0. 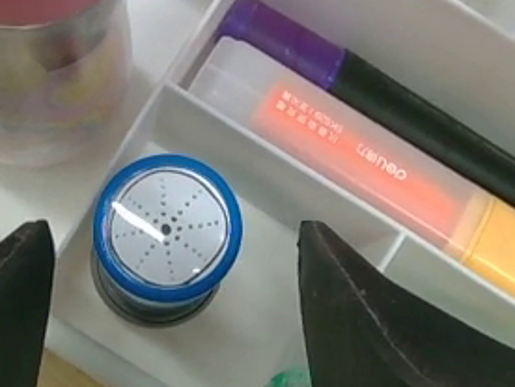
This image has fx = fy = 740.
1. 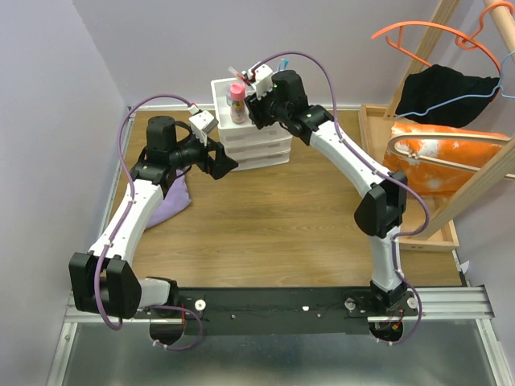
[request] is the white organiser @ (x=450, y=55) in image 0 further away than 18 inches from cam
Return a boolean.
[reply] false
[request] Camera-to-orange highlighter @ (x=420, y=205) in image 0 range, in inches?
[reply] 7
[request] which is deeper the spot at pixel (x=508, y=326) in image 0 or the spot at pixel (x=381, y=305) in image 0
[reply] spot at pixel (x=508, y=326) in image 0
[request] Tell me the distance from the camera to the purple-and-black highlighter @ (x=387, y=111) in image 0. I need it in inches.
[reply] 8
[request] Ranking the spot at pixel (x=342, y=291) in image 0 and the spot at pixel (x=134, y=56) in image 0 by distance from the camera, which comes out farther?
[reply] spot at pixel (x=134, y=56) in image 0
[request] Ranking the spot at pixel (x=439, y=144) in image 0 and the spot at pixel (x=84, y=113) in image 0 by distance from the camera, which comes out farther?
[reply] spot at pixel (x=439, y=144) in image 0
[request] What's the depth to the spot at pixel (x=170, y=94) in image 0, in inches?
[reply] 6
